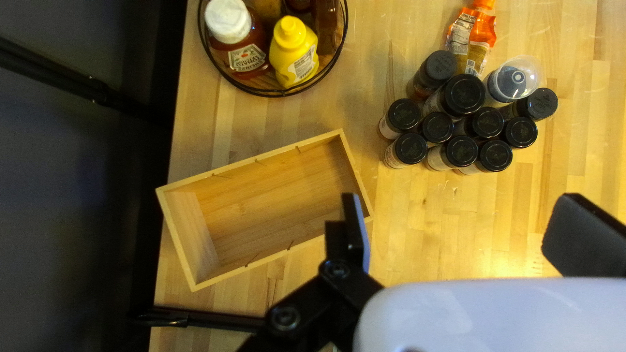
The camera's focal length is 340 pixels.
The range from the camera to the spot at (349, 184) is 57 cm.
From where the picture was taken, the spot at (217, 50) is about 46 cm away.
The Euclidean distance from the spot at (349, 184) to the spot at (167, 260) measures 33 cm.
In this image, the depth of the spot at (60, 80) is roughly 53 cm.
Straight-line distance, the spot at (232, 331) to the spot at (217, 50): 44 cm.
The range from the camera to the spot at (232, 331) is 58 cm.
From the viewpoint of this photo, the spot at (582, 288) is 8 cm away.
